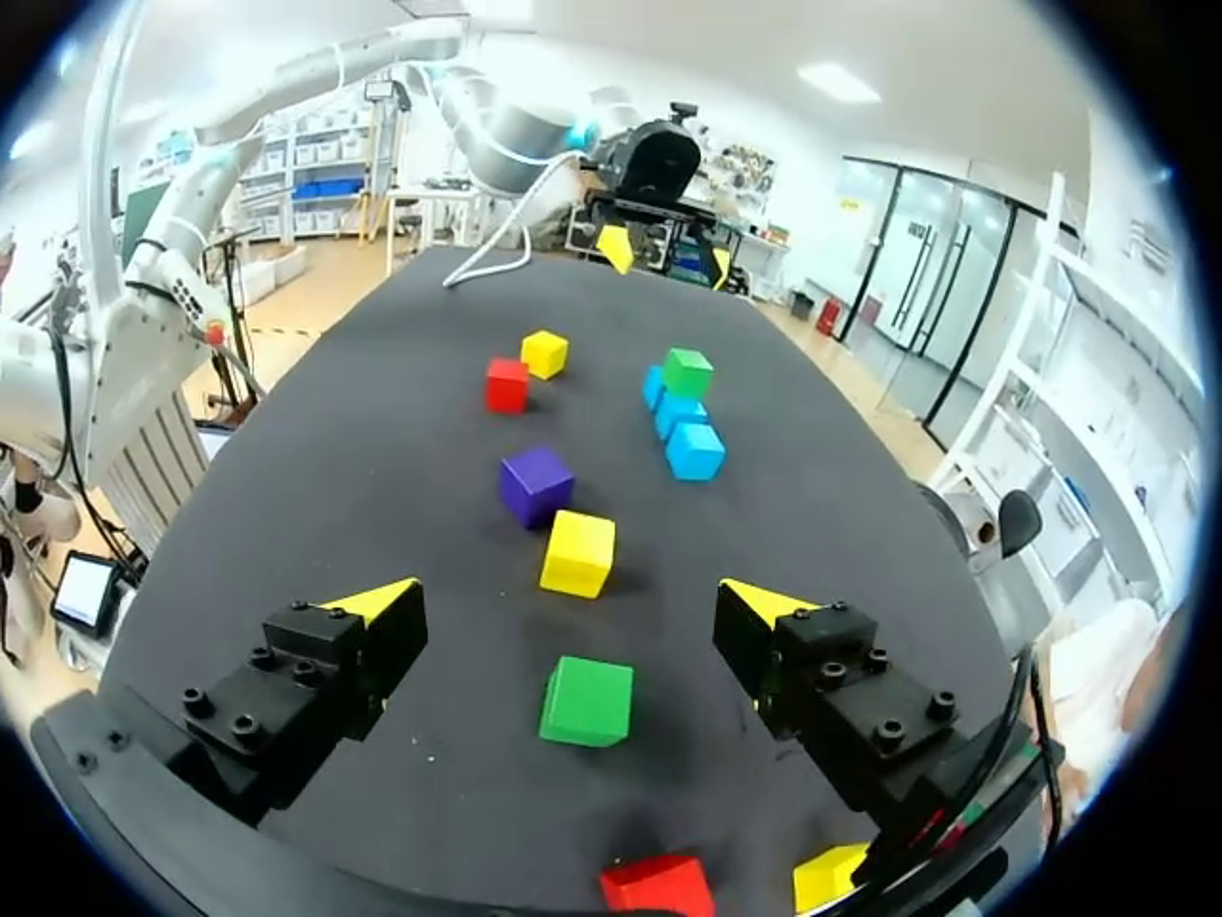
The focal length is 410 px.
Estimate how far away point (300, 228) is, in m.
3.28
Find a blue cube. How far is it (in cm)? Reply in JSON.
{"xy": [694, 449], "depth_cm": 27.0}
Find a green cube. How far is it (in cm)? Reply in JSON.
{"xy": [587, 707], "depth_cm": 12.4}
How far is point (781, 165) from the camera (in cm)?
344.5
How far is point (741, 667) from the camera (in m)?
0.08
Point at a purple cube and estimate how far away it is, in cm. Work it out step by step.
Location: (537, 482)
Endpoints: (507, 506), (561, 460)
Size in the image = √((561 - 507)² + (506 - 460)²) = 71 px
True size ≈ 4.0 cm
Distance = focal length × true size / size in the image = 410 × 4.0 / 71 = 23.1 cm
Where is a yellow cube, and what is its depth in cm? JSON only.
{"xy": [579, 554], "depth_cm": 18.1}
